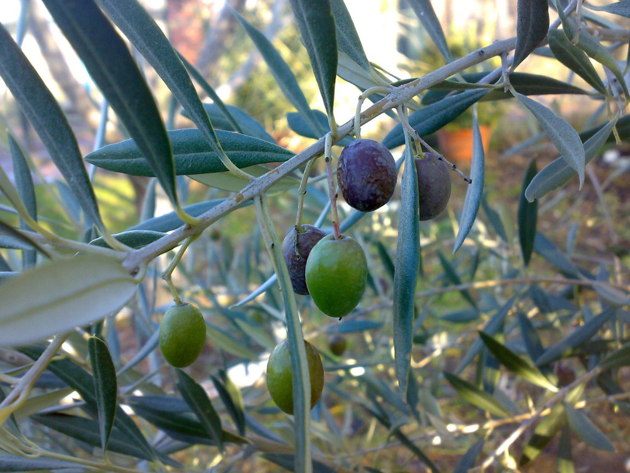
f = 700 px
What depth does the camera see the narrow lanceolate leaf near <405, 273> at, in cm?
18.4 centimeters
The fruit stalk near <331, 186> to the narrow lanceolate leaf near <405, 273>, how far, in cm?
3.0 centimeters
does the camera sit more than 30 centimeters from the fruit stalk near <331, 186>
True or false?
false
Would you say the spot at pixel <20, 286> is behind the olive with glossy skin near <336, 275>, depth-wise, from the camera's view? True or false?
false
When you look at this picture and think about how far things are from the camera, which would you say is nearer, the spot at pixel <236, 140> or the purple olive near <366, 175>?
the purple olive near <366, 175>
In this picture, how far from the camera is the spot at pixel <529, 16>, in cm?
20.7 centimeters
